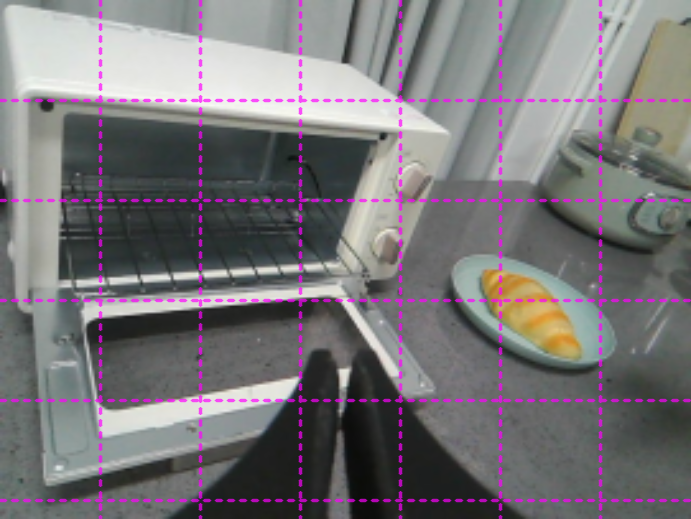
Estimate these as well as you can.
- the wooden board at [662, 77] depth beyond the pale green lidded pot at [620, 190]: 213 millimeters
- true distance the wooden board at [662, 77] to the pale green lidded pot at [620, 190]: 384 millimeters
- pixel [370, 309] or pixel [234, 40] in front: pixel [370, 309]
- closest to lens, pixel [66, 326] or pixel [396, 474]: pixel [396, 474]
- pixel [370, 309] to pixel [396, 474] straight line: 448 millimeters
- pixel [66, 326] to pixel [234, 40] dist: 428 millimeters
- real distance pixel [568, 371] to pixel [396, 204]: 271 millimeters
